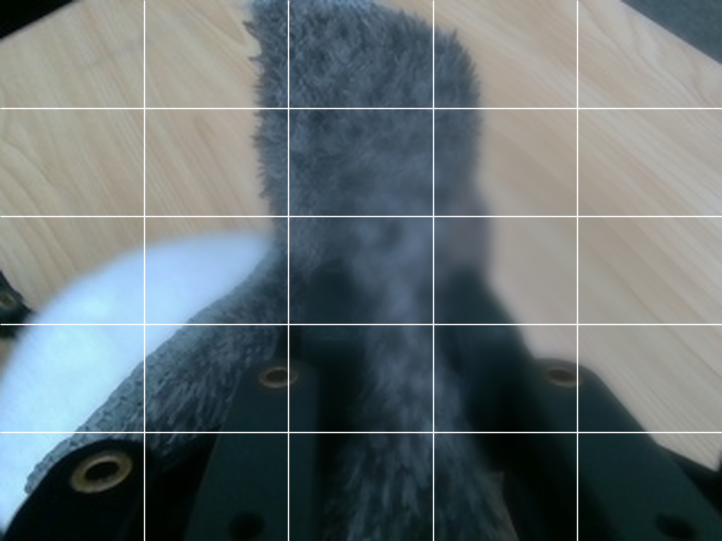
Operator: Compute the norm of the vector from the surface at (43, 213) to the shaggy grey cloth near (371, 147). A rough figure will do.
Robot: 25 cm
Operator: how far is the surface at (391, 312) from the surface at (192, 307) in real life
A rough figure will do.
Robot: 5 cm
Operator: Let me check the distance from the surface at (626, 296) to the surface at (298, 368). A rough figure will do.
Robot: 20 cm
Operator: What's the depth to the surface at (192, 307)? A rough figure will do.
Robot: 11 cm
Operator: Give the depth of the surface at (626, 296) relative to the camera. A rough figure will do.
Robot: 22 cm
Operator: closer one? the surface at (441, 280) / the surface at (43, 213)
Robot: The surface at (441, 280)
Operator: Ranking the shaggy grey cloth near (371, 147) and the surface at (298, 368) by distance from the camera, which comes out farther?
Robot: The shaggy grey cloth near (371, 147)
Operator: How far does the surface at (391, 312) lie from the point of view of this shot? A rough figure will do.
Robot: 8 cm
